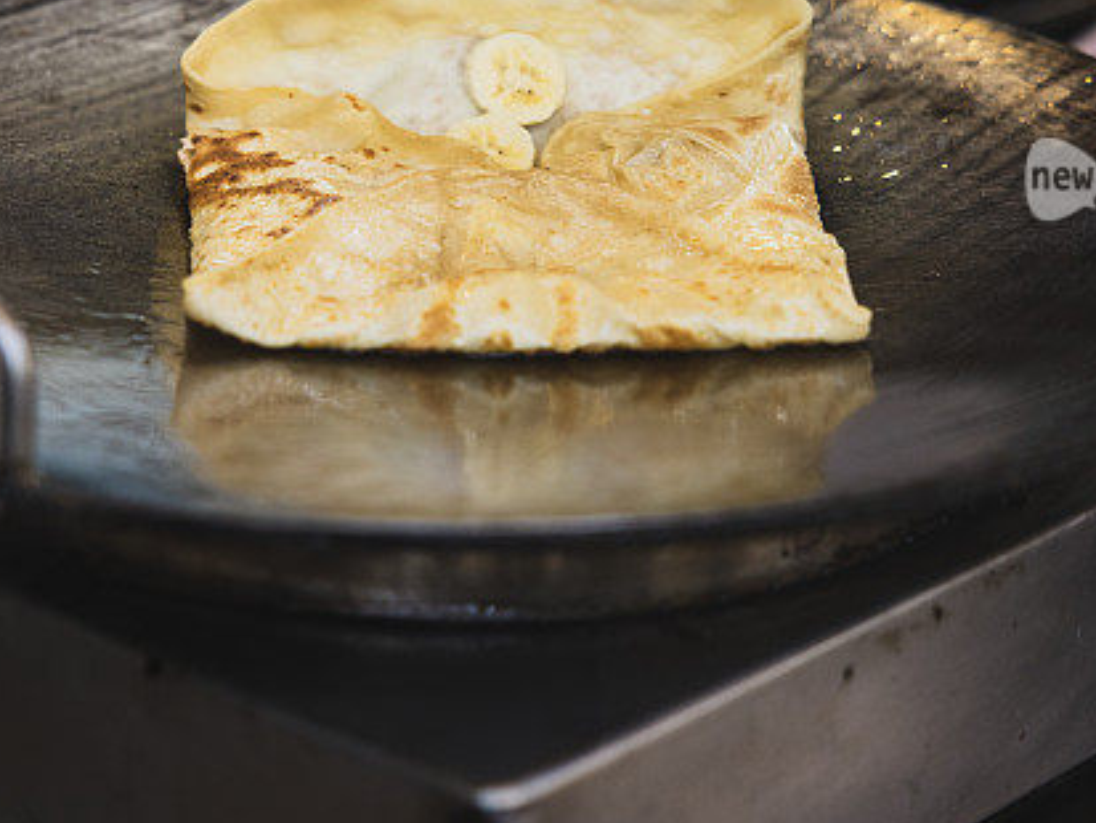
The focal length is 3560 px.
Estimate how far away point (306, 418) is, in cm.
95.9
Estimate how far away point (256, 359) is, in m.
0.99
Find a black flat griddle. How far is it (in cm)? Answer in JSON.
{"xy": [139, 394], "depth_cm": 96.6}
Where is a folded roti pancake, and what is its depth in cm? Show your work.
Pixel: (609, 160)
Edge pixels: (184, 144), (800, 128)
Apparent span = sqrt((800 - 184)**2 + (144 - 128)**2) = 616 px
Physical span ~ 19.0 cm
Distance from the camera = focal length * physical span / apparent span = 3560 * 19.0 / 616 = 109.8 cm
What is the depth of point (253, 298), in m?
1.00
